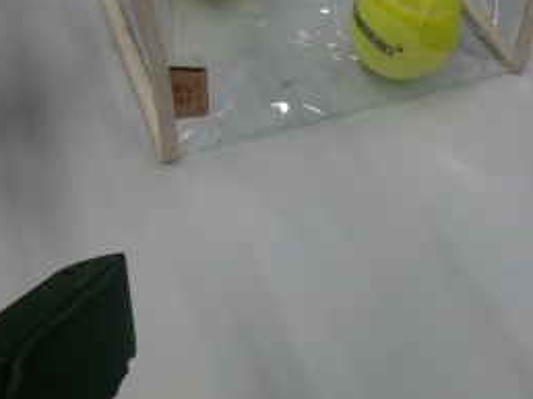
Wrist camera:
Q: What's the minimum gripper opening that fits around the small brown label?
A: Maybe 0.016 m.
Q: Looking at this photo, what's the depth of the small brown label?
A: Somewhere near 0.217 m.
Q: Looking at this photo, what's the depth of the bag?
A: 0.207 m from the camera.
